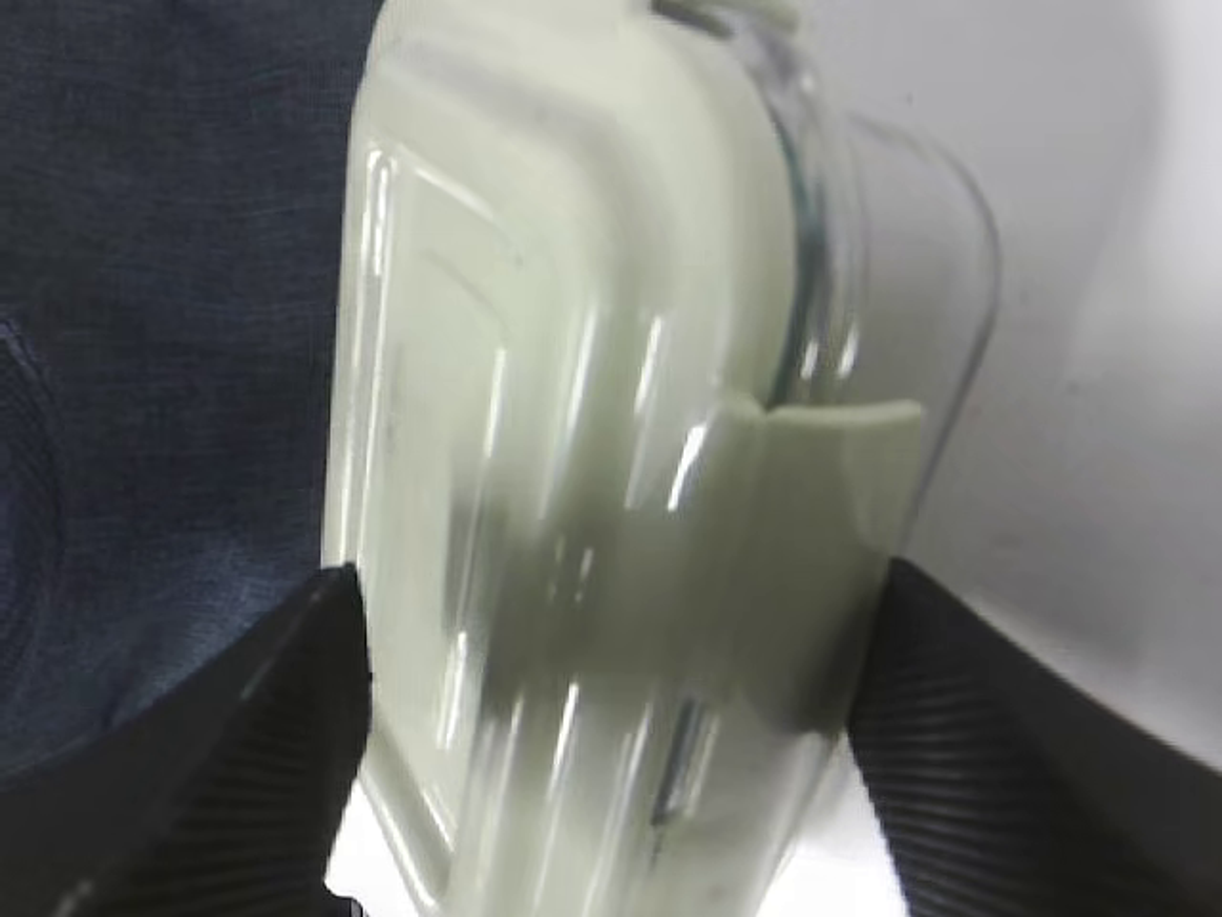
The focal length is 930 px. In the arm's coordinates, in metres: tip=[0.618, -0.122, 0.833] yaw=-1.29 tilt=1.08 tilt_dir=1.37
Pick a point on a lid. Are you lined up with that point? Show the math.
Lid: at (575, 480)
Spot straight below the gripper: (606, 620)
Offset right in the picture: about 0.011 m (as if seen from straight overhead; perspective puts the point's pixel left of the landing spot)
Offset up in the picture: about 0.020 m
Picture right, in the arm's axes = (cos(yaw), sin(yaw)) = (cos(-1.29), sin(-1.29)) = (0.277, -0.961)
Picture up, in the arm's axes = (-sin(yaw), cos(yaw)) = (0.961, 0.277)
Move = offset right * picture right + offset up * picture up = 0.011 * (0.277, -0.961) + 0.020 * (0.961, 0.277) = (0.022, -0.005) m
Goal = tip + move = (0.618, -0.122) + (0.022, -0.005) = (0.640, -0.127) m
Distance to move = sqrt(0.022^2 + (-0.005)^2) = 0.023 m
Lined up (within 0.02 m)? 0.023 >= 0.02, so no
